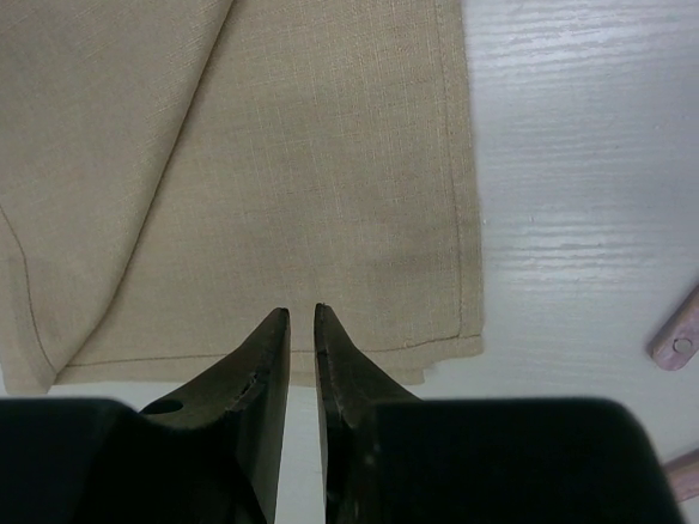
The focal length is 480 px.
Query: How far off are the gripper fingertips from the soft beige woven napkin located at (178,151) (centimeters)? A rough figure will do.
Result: About 11cm.
